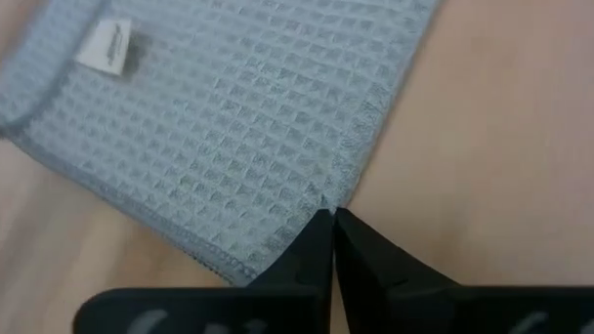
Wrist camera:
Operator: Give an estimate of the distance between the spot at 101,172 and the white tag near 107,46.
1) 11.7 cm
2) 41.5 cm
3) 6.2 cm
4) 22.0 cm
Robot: 3)
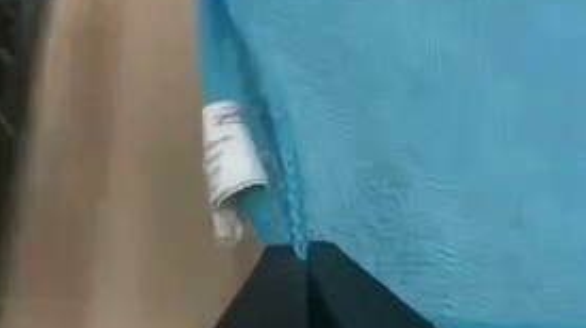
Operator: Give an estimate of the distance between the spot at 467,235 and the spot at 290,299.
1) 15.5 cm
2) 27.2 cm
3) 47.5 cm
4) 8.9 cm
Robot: 4)
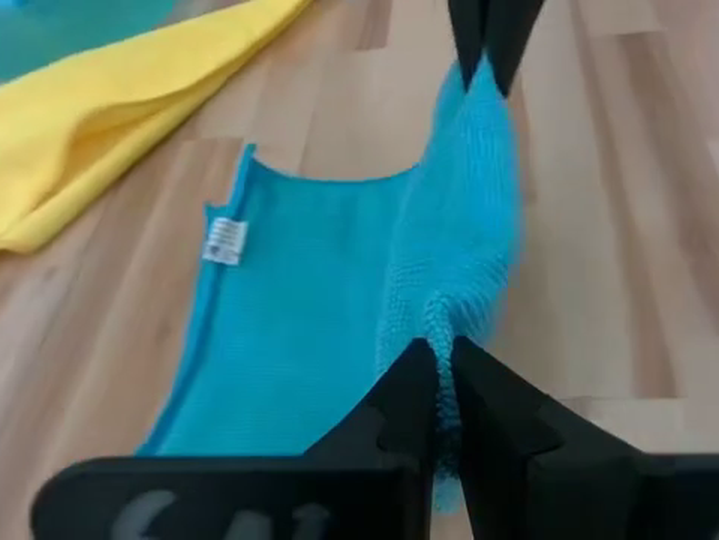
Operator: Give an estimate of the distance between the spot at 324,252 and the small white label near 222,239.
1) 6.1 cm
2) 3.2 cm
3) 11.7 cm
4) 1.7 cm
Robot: 1)
